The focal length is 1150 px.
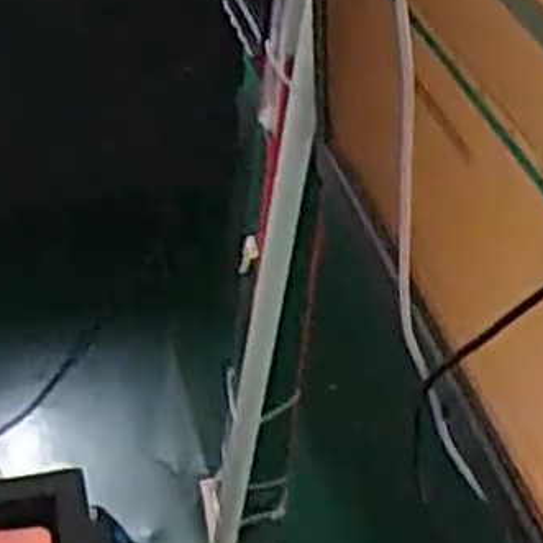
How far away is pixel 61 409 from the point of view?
1137 millimetres

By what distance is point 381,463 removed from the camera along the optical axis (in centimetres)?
96.8

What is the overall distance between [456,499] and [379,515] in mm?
66

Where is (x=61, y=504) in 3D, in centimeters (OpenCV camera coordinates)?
(-13.1, 14.4, 73.3)

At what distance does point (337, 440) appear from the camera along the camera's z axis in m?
0.968

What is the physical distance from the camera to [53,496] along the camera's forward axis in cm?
73.2

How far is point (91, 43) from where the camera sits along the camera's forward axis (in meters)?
1.178

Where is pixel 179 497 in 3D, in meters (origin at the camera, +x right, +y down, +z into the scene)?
(-0.085, 0.208, 1.086)

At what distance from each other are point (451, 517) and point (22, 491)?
1.263ft

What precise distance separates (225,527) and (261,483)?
1.83 inches

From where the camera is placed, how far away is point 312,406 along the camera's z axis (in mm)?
961

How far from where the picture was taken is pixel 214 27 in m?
1.153

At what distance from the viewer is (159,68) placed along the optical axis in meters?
1.171

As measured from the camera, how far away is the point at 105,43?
1.187 metres

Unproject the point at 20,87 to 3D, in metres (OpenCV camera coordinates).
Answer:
(-0.265, -0.194, 1.204)
